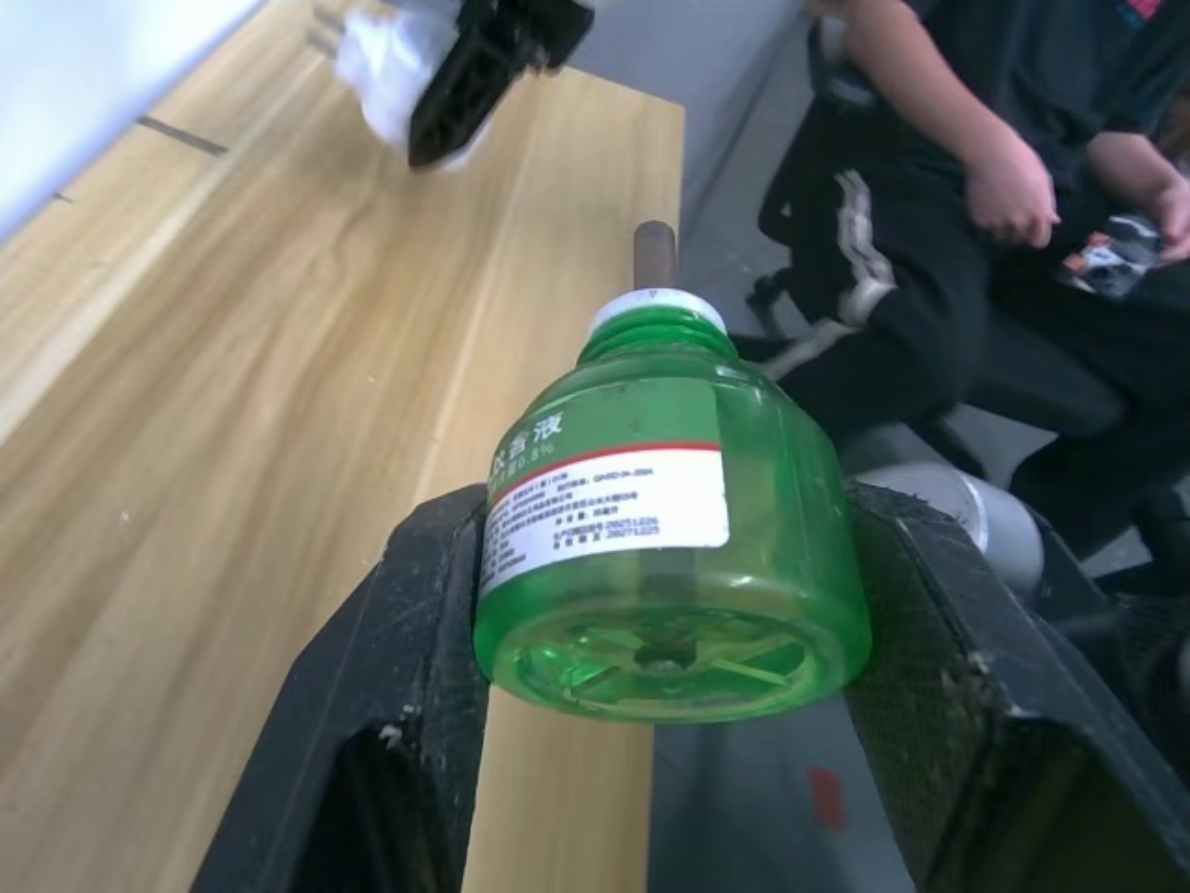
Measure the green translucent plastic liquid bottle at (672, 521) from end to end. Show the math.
Real size ≈ 5.6 cm
Endpoints: (672, 291), (672, 720)
Size in pixels = 720 - 291 = 429 px
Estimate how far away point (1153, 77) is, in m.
0.909
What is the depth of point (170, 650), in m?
0.228
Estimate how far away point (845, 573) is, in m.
0.072
